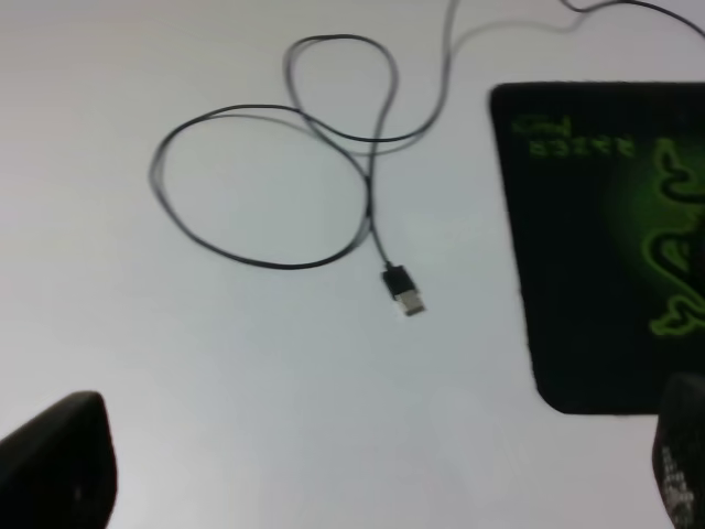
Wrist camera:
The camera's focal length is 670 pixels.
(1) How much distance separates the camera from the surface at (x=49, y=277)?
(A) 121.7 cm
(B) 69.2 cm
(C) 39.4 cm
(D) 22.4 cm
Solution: (C)
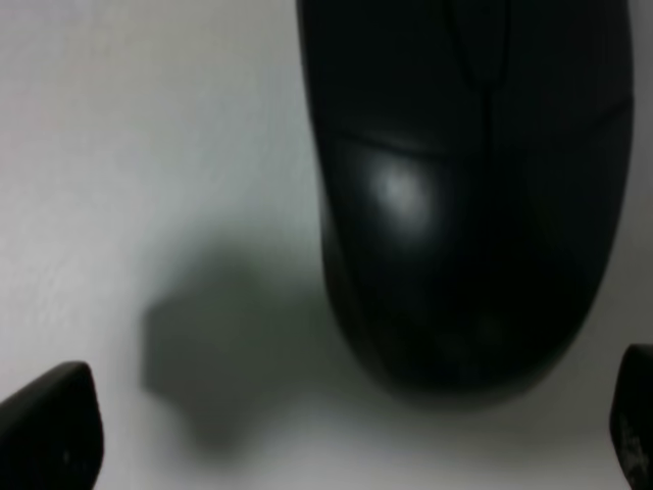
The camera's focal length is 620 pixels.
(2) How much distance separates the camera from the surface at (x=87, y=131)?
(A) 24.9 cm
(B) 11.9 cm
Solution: (B)
